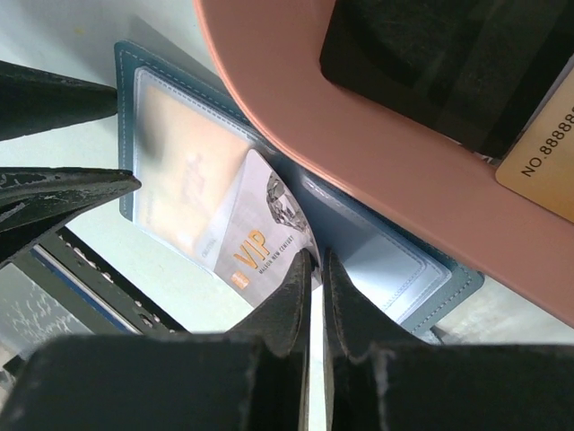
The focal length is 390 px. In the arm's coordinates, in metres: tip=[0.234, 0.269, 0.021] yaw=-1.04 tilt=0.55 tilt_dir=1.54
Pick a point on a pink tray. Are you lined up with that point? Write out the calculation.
Pink tray: at (384, 157)
Spot straight below the gripper: (322, 254)
Gap right in the picture ≈ 0.026 m
Gap up in the picture ≈ 0.057 m
Picture right, in the arm's axes = (cos(yaw), sin(yaw)) = (cos(-1.04), sin(-1.04)) = (0.506, -0.862)
Picture up, in the arm's axes = (-sin(yaw), cos(yaw)) = (0.862, 0.506)
Move = gap right × picture right + gap up × picture up = 0.026 × (0.506, -0.862) + 0.057 × (0.862, 0.506) = (0.062, 0.006) m
New position = tip + move = (0.234, 0.269) + (0.062, 0.006) = (0.296, 0.275) m
Distance to move = √(0.062² + 0.006²) = 0.062 m
Lined up (within 0.02 m)? 0.062 ≥ 0.02, so no
